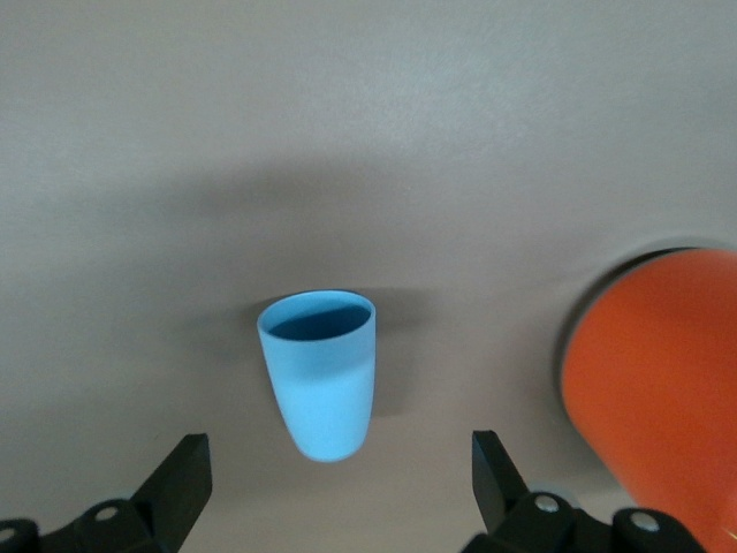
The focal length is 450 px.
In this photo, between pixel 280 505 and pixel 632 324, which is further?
pixel 280 505

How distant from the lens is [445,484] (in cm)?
37.5

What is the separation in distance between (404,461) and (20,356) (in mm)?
307

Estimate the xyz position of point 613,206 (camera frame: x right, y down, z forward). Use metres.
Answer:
(0.166, -0.049, 0.305)

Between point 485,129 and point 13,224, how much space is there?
12.68 inches

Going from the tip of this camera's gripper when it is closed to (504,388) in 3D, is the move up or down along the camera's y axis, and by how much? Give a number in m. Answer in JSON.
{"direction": "down", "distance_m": 0.027}

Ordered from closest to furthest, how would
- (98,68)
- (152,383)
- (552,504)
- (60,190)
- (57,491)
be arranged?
(552,504), (98,68), (60,190), (152,383), (57,491)

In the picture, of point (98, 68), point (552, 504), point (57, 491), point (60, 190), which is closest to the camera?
point (552, 504)

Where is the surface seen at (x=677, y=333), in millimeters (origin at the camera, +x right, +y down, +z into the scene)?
(175, 32, 252)

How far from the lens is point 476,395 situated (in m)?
0.349

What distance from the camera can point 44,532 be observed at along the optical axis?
379 millimetres

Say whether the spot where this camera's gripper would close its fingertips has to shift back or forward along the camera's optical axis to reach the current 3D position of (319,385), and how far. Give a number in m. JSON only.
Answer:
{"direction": "forward", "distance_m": 0.110}

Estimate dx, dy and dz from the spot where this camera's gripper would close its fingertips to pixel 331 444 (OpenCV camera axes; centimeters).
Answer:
(-1.6, 5.2, 13.6)

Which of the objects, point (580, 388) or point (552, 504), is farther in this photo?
point (580, 388)

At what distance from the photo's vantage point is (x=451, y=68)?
27.5cm

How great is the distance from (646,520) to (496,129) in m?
0.243

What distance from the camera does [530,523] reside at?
9.7cm

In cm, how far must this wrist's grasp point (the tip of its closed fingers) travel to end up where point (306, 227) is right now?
17.3

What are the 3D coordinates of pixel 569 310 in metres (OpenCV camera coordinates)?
(0.147, 0.024, 0.329)

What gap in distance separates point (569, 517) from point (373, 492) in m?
0.308

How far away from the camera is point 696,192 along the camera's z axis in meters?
0.303

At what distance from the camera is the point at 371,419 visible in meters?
0.354

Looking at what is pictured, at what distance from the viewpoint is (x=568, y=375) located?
321 mm

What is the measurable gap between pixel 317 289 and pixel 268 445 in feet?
0.461

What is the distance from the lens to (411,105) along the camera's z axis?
0.923 ft

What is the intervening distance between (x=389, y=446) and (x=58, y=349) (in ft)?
0.866

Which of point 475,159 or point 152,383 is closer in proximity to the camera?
point 475,159
